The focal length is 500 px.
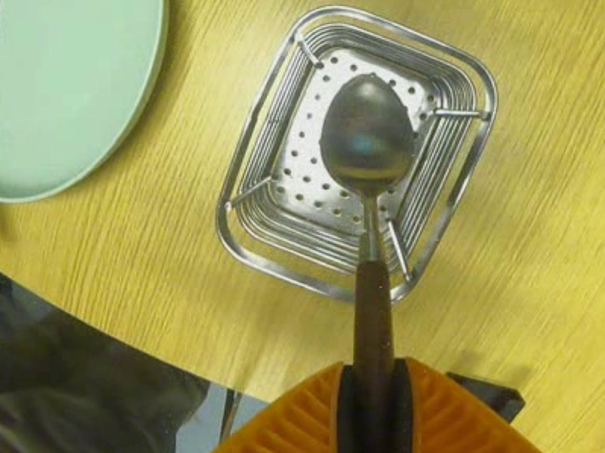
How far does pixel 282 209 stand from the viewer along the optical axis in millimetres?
273

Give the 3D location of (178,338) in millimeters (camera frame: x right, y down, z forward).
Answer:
(-81, 83, 307)

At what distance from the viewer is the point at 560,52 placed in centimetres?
23.4

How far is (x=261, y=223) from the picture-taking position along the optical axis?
0.278 metres

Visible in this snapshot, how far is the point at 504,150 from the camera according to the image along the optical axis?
250 mm

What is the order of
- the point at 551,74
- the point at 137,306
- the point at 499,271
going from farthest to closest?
the point at 137,306, the point at 499,271, the point at 551,74

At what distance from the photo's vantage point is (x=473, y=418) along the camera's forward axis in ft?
0.354

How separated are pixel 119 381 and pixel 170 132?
444mm

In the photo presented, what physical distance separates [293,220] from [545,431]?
24.7 centimetres

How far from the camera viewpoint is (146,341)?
0.311 meters

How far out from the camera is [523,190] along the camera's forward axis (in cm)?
25.5

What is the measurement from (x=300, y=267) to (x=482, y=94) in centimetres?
15.0

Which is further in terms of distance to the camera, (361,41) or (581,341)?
(581,341)

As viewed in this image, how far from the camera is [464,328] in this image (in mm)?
281

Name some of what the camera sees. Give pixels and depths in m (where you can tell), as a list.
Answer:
- pale green plate (81,49): 0.255 m
- wire cutlery holder (445,176)
- yellow wooden counter (596,111): 0.239 m
- spoon (369,214)

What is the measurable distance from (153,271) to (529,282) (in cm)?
22.4

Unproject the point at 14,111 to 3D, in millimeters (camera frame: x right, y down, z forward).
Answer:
(-185, -76, 270)
